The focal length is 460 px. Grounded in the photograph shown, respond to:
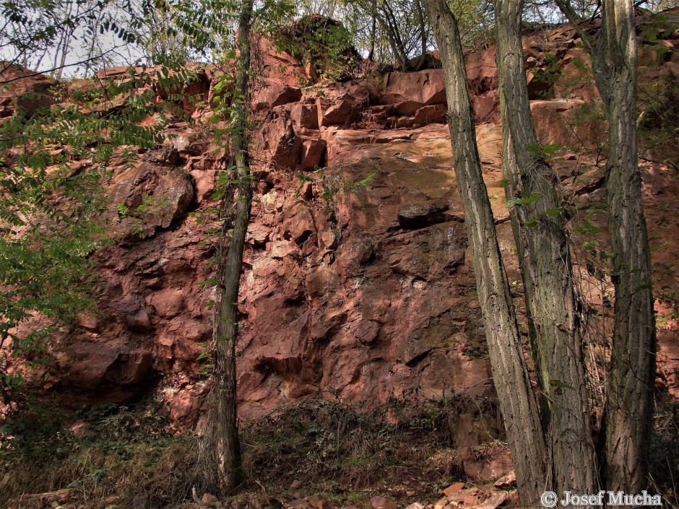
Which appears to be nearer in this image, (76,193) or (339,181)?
(76,193)

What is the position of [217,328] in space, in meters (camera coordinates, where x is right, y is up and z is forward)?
(-1.60, -0.97, 6.07)

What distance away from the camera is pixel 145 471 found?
609 cm

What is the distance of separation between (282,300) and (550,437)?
5.53 m

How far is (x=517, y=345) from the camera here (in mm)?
4070

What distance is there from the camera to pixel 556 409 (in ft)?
12.5

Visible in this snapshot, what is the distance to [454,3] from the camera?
1196cm

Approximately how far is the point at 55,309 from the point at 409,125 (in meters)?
8.14

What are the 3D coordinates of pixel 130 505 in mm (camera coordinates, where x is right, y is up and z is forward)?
(-2432, -2916, 5398)

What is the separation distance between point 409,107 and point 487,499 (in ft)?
28.6

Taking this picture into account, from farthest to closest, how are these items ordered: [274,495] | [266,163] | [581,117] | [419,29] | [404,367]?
1. [419,29]
2. [266,163]
3. [581,117]
4. [404,367]
5. [274,495]

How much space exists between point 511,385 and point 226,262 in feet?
13.2

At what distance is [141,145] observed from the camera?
522 centimetres

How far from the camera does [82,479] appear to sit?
6.16 meters

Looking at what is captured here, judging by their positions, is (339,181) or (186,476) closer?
(186,476)

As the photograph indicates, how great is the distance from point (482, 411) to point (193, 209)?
23.4 feet

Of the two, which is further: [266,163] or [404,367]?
[266,163]

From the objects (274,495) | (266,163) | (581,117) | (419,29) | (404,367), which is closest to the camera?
(274,495)

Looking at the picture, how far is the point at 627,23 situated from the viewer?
15.8 feet

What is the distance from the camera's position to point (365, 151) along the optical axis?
982 centimetres

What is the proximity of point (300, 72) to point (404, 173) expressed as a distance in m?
4.78

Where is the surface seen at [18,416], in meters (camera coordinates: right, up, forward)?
(-5.11, -2.58, 7.39)

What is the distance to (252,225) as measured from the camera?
962cm
